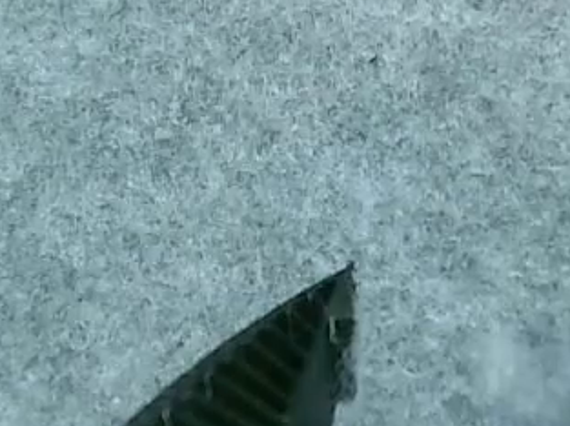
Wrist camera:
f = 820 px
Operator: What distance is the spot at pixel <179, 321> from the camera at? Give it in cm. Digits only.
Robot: 17.1
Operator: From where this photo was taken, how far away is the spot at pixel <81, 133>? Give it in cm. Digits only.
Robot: 18.8
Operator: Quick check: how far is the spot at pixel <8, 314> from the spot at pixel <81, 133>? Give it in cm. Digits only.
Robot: 4.3
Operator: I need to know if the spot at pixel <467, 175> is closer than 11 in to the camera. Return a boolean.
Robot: True
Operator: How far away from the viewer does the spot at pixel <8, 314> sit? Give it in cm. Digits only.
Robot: 19.2
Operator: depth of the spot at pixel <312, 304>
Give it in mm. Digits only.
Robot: 126
